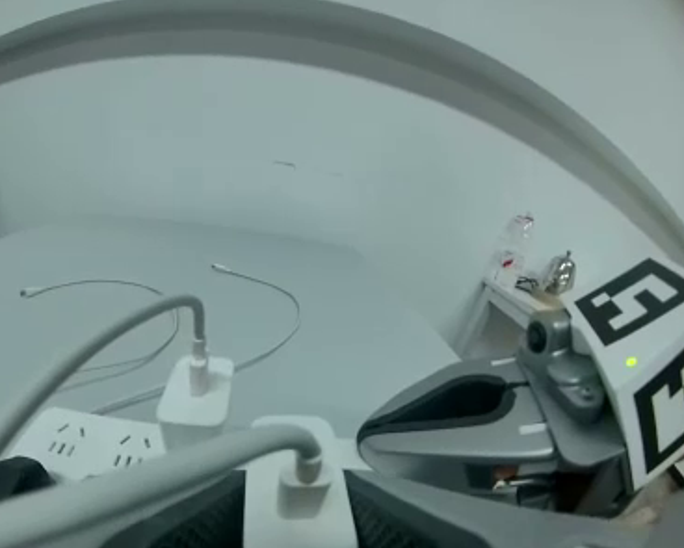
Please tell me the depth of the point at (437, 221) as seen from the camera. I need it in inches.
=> 43 in.
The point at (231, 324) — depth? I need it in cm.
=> 33 cm.
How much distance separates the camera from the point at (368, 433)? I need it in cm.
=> 15 cm.
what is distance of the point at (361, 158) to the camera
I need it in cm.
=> 101 cm.
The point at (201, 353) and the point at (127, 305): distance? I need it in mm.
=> 311 mm.
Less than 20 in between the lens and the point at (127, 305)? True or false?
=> True.
